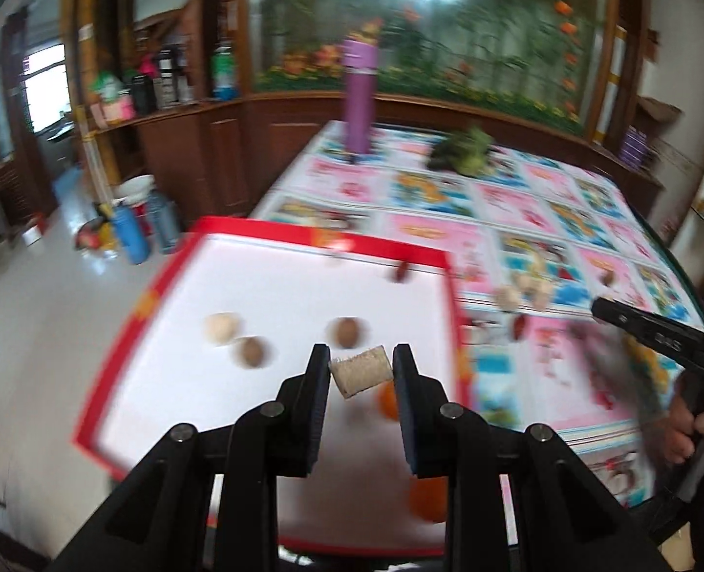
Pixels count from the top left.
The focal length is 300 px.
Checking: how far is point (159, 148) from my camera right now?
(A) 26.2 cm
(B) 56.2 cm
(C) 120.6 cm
(C) 120.6 cm
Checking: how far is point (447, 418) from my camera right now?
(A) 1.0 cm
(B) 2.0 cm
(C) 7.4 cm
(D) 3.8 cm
(C) 7.4 cm
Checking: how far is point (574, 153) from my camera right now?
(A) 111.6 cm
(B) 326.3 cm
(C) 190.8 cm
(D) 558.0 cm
(A) 111.6 cm
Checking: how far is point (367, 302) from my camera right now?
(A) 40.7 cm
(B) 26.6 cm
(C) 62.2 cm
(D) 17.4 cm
(B) 26.6 cm
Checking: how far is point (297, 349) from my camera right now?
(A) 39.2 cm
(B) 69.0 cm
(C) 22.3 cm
(C) 22.3 cm
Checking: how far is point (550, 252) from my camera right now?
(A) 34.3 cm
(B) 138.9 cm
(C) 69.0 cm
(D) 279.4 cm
(A) 34.3 cm
